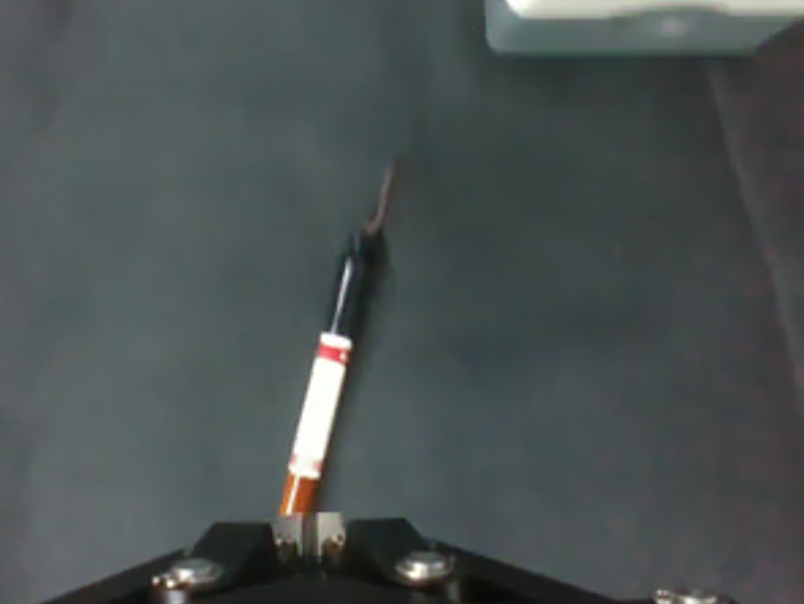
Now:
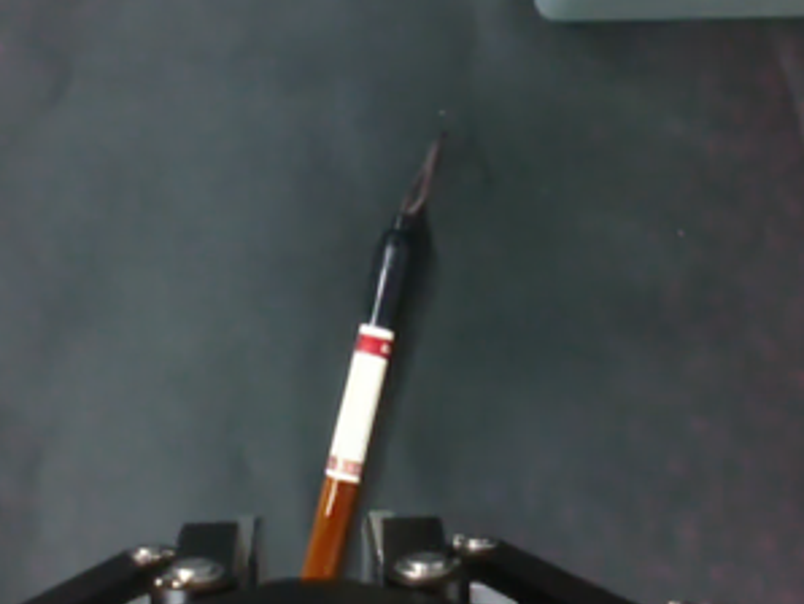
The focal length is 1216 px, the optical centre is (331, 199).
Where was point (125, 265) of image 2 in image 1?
[107, 279]
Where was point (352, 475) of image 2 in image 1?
[312, 472]
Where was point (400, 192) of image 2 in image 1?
[360, 212]
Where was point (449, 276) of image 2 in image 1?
[404, 290]
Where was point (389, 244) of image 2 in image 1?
[349, 262]
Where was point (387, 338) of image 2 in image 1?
[345, 347]
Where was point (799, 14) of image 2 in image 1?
[730, 50]
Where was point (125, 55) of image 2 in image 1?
[107, 84]
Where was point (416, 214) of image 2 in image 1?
[374, 233]
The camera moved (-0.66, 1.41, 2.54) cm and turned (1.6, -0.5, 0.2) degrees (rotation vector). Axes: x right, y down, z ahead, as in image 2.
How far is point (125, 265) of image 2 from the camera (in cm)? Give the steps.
Match in image 1: (107, 279)
Lens distortion: small
Corrected for the turn = (107, 279) rotated by (-1.6, 0.5, -0.2) degrees = (118, 314)
Disparity in y = 314 - 265 = 49 px
Pixels from centre = 314 - 199 = 115 px
Depth = (focal length · move down - pixels from centre · move ahead) / disparity = (1216 · 1.41 - 115 · 2.54) / 49 = (1714.56 - 292.1) / 49 = 1422.46 / 49 = 29.0 cm
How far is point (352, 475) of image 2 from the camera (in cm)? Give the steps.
Match in image 1: (312, 472)
Lens distortion: small
Corrected for the turn = (312, 472) rotated by (-1.6, 0.5, -0.2) degrees = (324, 508)
Disparity in y = 508 - 475 = 33 px
Pixels from centre = 508 - 199 = 309 px
Depth = (focal length · move down - pixels from centre · move ahead) / disparity = (1216 · 1.41 - 309 · 2.54) / 33 = (1714.56 - 784.86) / 33 = 929.7 / 33 = 28.2 cm
